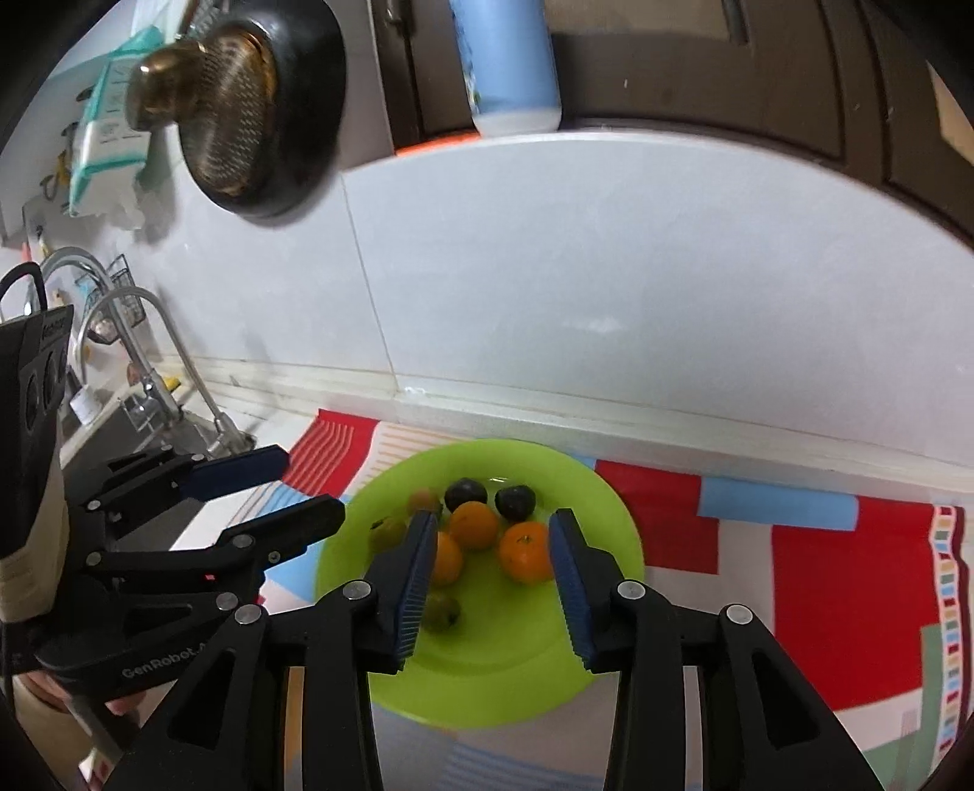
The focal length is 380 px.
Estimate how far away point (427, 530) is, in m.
0.104
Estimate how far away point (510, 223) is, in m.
0.212
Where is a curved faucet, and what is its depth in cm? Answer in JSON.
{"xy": [228, 432], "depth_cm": 37.2}
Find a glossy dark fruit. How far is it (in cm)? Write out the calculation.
Pixel: (464, 490)
Edge pixels: (444, 498), (485, 488)
Size in pixels = √((485 - 444)² + (498 - 488)²) = 42 px
Actual size ≈ 3.1 cm
Depth = focal length × actual size / size in pixels = 380 × 3.1 / 42 = 28.0 cm
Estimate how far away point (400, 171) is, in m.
0.208
